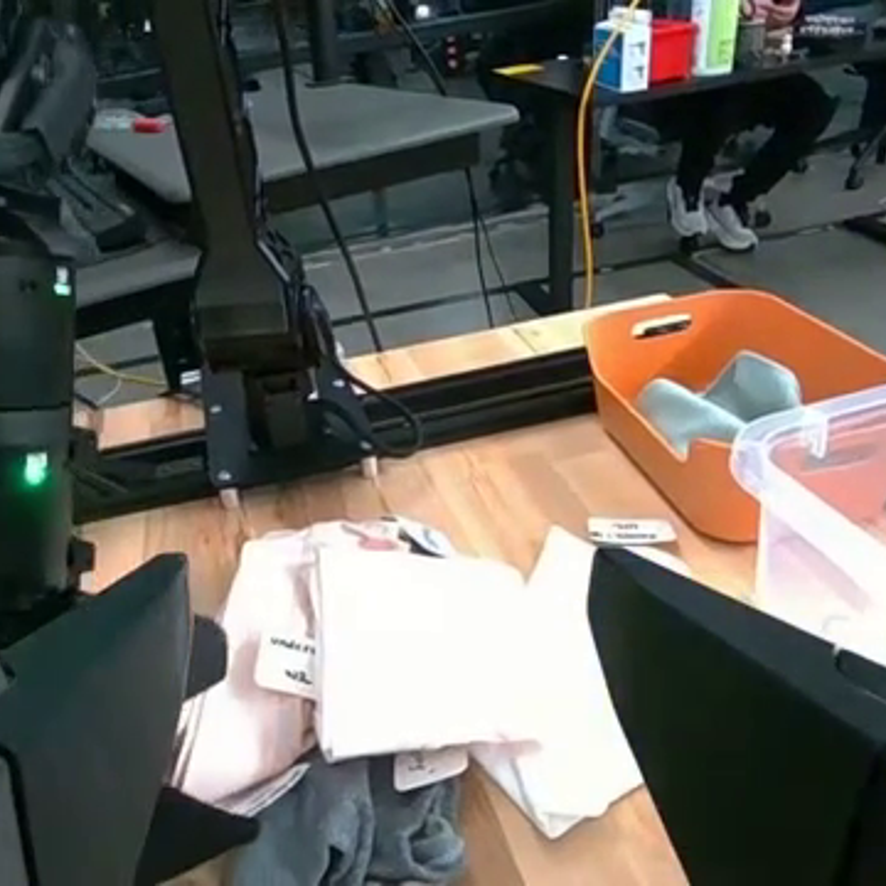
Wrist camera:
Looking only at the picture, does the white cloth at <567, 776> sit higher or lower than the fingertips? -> lower
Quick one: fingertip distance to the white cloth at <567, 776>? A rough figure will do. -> 30cm
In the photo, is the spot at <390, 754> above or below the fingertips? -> below
